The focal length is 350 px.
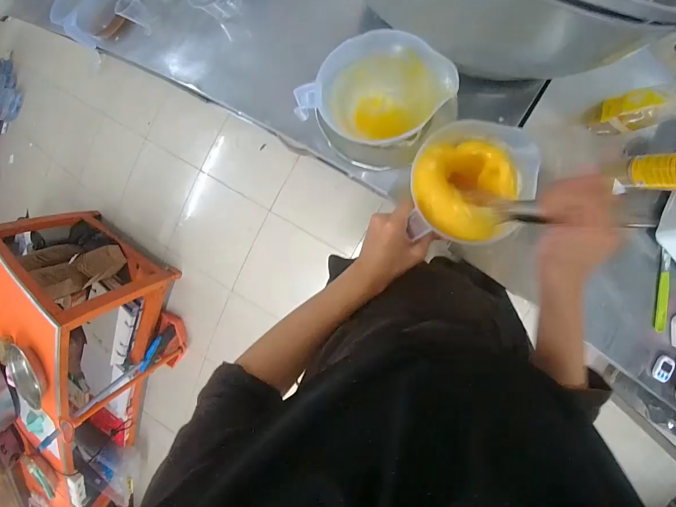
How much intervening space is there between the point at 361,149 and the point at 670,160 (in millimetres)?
545

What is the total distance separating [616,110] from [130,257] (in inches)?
70.05

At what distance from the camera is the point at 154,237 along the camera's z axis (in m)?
1.561

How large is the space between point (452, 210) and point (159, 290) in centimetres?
143.7

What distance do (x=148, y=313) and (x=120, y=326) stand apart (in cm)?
17.6

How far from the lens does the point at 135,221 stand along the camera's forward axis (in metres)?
1.559

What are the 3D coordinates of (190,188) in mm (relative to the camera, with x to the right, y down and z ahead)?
(-693, -307, 1520)

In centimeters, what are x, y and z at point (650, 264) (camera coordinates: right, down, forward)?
(65.8, 0.7, 53.1)

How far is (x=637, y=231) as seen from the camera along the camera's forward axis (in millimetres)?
529

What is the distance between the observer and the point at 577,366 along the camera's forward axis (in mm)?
276

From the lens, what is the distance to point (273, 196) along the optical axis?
1.454 metres

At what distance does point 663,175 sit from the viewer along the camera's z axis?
16.07 inches

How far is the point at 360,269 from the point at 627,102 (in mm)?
543

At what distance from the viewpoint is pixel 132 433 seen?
1.564 metres

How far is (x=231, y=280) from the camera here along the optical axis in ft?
4.995

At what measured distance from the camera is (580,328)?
0.270 m

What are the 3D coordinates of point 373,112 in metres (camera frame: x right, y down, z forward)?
(0.051, -0.237, 0.555)
